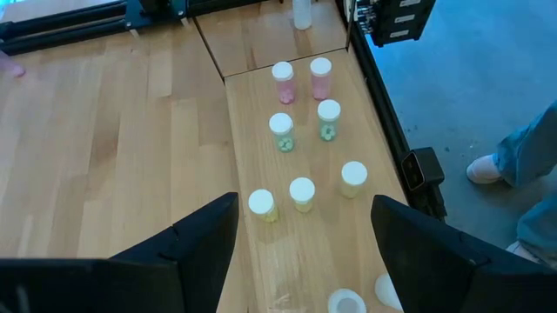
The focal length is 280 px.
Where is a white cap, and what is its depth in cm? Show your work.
Location: (354, 170)
Endpoints: (341, 173), (366, 173)
Size in the image = 366 - 341 = 25 px
True size ≈ 2.6 cm
Depth = focal length × true size / size in the image = 280 × 2.6 / 25 = 29.1 cm
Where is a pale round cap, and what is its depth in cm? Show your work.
Location: (262, 201)
Endpoints: (248, 201), (273, 201)
Size in the image = 273 - 248 = 25 px
True size ≈ 2.7 cm
Depth = focal length × true size / size in the image = 280 × 2.7 / 25 = 30.2 cm
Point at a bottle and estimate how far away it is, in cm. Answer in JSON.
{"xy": [329, 107], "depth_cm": 32.9}
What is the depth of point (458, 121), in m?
1.316
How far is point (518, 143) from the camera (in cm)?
97.8
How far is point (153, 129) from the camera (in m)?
0.476
